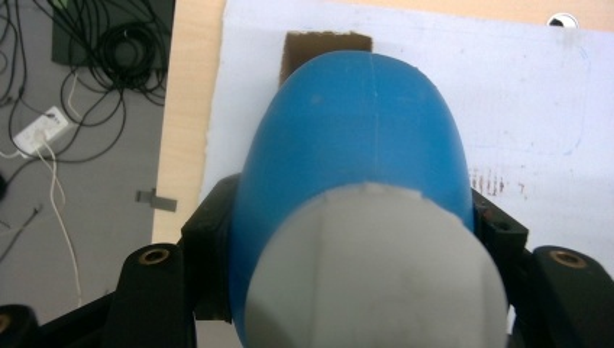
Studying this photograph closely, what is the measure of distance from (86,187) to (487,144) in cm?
135.9

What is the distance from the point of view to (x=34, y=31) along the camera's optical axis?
47.09 inches

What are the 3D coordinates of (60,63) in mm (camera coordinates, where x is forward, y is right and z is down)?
(1193, -947, -426)

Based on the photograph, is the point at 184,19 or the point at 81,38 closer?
the point at 184,19

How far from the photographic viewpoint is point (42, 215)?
4.016 feet

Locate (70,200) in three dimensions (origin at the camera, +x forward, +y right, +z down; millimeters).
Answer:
(1220, -928, 103)

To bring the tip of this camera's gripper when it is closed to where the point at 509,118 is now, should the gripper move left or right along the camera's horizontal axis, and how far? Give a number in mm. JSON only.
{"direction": "right", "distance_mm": 317}

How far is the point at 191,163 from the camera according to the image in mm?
533

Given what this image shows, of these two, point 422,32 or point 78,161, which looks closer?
point 422,32

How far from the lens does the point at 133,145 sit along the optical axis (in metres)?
1.206

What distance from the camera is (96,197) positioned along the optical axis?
1217mm

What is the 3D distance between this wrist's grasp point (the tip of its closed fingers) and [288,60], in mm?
276

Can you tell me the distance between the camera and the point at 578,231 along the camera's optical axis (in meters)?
0.507

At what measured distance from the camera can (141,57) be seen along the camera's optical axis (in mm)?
1182

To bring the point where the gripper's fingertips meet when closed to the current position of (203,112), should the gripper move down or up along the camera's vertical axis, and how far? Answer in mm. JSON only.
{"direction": "up", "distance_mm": 112}

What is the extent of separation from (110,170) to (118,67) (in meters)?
0.393

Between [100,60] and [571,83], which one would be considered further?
[100,60]

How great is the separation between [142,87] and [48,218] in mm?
635

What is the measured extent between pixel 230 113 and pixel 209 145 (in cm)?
6.4

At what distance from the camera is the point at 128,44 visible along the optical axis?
118.1cm

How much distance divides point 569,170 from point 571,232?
0.333 feet

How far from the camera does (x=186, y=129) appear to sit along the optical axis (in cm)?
53.2

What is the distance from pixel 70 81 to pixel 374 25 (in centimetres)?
124.1

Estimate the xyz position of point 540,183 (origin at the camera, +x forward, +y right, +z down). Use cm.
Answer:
(50.6, 37.9, 1.4)

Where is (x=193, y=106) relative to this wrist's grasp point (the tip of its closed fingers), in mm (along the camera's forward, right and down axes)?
(417, -202, -122)
